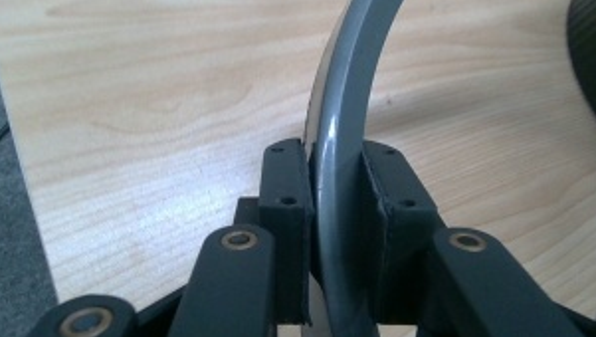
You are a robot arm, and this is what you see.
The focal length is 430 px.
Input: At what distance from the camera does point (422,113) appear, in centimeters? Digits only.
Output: 24.5
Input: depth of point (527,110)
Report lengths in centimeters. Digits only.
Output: 26.6
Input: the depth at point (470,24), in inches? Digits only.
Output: 11.0
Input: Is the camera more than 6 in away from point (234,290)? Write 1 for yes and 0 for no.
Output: 0
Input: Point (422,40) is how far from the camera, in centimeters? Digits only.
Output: 26.5
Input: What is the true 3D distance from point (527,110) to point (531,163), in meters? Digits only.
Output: 0.036
